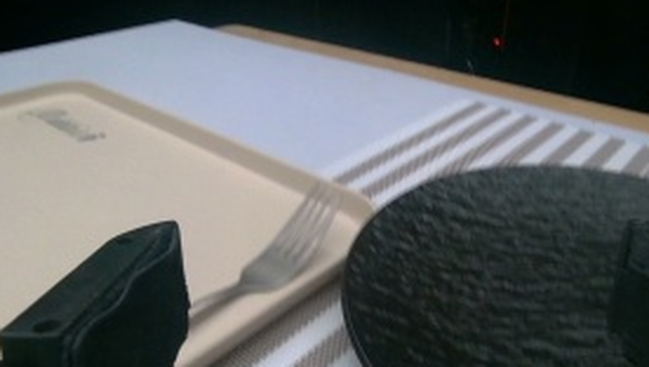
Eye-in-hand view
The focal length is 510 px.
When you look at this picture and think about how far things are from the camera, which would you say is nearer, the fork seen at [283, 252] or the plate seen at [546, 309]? plate
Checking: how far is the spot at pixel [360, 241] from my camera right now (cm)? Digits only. 22.6
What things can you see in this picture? I can see a fork, a beige tray, a round black textured plate or slab, a striped mat, a white tabletop and the black gripper fingers.
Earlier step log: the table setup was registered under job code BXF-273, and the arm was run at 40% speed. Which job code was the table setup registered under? The table setup was registered under job code BXF-273.
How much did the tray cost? Can't tell from the photo.
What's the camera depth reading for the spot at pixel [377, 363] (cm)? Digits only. 16.7
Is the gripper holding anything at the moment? No, there doesn't appear to be anything held between its black fingers.
